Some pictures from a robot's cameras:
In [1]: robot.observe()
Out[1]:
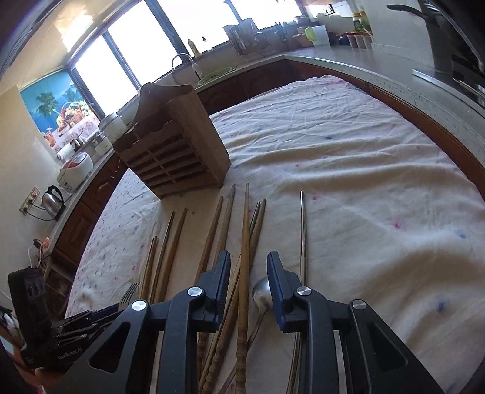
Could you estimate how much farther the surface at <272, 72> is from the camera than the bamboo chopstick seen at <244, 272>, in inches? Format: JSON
{"answer_in": 33.2}
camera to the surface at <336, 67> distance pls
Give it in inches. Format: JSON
{"answer_in": 15.0}
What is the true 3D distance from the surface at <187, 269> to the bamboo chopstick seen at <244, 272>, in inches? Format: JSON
{"answer_in": 2.9}
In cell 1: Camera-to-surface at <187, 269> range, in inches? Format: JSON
{"answer_in": 7.6}
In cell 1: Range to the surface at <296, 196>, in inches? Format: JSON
{"answer_in": 7.7}
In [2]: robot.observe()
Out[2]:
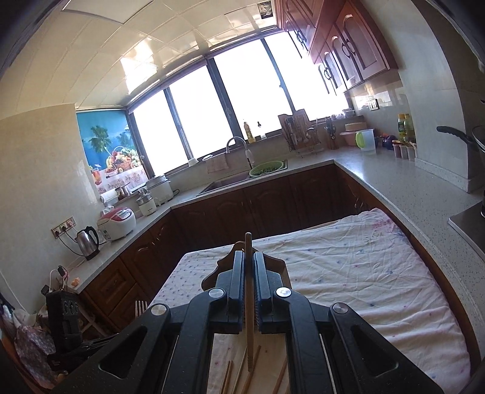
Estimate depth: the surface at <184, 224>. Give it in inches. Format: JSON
{"answer_in": 65.3}
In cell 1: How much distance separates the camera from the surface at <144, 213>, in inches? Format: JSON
{"answer_in": 12.3}
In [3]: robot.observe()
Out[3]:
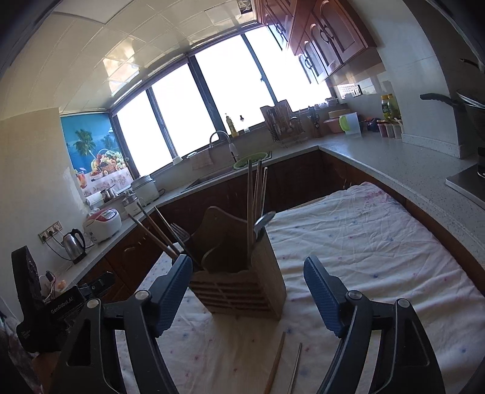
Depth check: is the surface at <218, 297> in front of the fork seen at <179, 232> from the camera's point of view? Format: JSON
{"answer": true}
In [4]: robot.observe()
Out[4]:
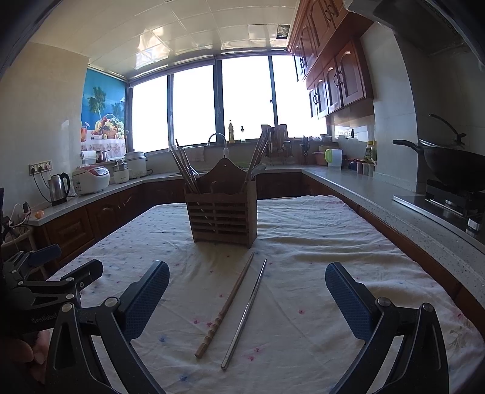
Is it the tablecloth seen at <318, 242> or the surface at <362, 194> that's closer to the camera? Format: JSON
{"answer": "tablecloth seen at <318, 242>"}
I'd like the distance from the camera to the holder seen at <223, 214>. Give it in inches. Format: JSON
{"answer_in": 15.1}
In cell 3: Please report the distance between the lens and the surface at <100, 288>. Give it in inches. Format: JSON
{"answer_in": 6.5}
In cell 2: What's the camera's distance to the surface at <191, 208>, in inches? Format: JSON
{"answer_in": 61.8}
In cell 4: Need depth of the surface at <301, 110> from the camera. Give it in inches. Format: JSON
{"answer_in": 76.6}
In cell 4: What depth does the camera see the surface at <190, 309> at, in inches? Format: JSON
{"answer_in": 8.6}
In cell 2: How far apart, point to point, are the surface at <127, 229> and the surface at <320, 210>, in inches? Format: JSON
{"answer_in": 58.4}
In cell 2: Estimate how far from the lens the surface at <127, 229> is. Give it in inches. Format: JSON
{"answer_in": 47.8}
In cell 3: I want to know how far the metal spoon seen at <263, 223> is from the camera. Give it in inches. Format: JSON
{"answer_in": 9.4}
